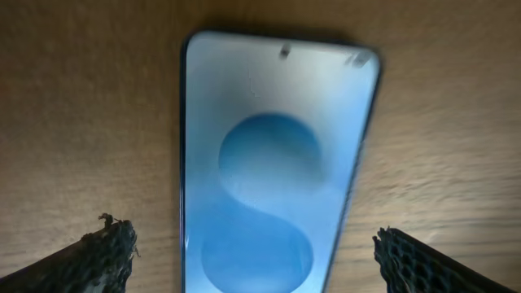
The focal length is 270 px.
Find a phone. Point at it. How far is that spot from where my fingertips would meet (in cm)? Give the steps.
Where the fingertips would meet: at (258, 240), depth: about 9.5 cm
Phone: at (278, 93), depth: about 10.2 cm
Forward = object depth - fingertip depth = 10.2 - 9.5 = 0.7 cm
Right of the fingertips: about 0.8 cm
Down from the fingertips: about -5.5 cm
Distance = sqrt(forward^2 + right^2 + down^2) = sqrt(0.7^2 + 0.8^2 + (-5.5)^2) = 5.6 cm
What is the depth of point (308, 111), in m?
0.105
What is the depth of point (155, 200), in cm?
12.6
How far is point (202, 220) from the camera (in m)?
0.123
